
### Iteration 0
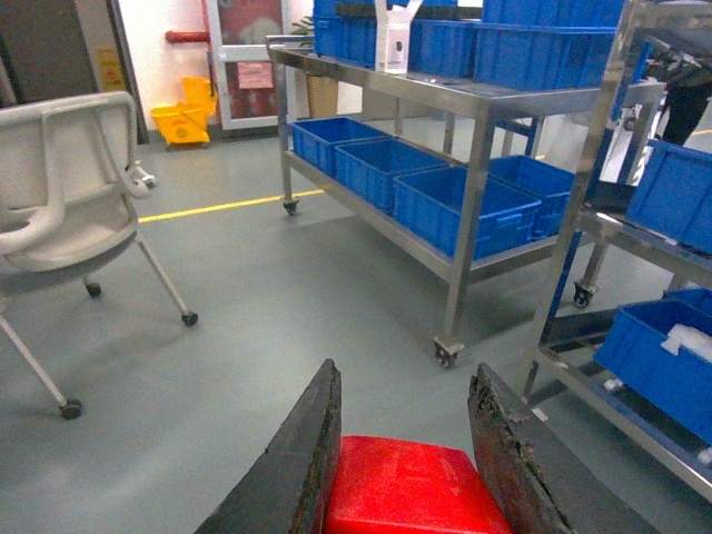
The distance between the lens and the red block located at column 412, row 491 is 0.08 metres.

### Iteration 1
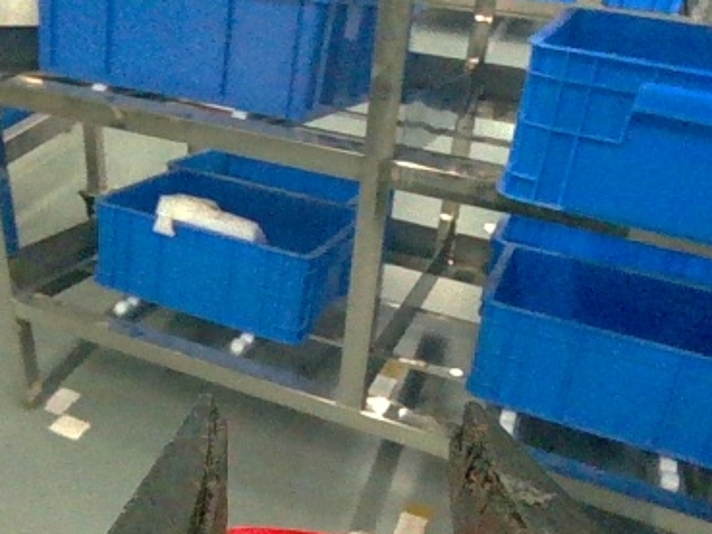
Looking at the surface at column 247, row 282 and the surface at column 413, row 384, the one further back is the surface at column 413, row 384.
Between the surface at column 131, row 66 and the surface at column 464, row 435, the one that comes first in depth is the surface at column 464, row 435.
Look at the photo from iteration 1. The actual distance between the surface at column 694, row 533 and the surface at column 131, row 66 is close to 1.01 metres.
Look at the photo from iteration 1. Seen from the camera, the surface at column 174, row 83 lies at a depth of 1.08 metres.

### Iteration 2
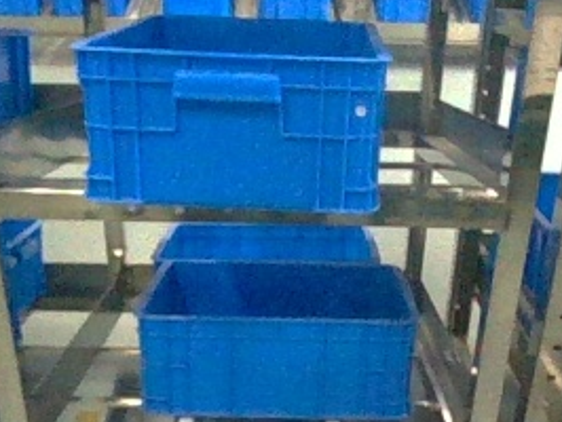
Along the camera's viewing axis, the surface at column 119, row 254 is 1.82 metres out.
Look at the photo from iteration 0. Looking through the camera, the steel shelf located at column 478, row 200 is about 1.24 metres away.

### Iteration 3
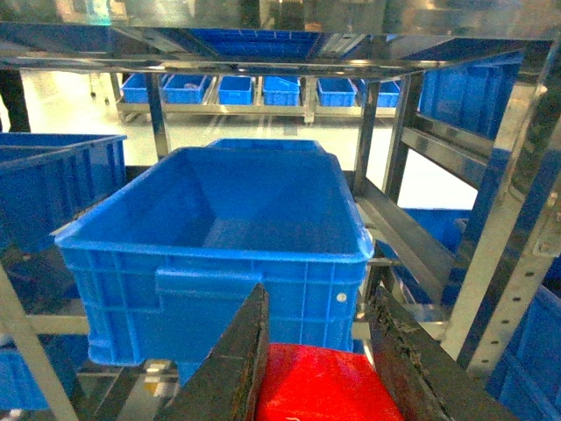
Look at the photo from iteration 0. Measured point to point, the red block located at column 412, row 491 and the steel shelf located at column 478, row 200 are 1.23 metres apart.
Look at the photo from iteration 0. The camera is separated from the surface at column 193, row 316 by 1.74 metres.
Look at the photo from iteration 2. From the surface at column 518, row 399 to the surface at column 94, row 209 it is 0.66 metres.
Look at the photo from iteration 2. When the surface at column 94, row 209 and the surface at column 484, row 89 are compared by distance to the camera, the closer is the surface at column 94, row 209.
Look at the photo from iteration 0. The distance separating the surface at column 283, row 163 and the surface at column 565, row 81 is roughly 1.58 metres.
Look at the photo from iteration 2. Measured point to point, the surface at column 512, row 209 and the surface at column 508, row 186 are 0.03 metres apart.
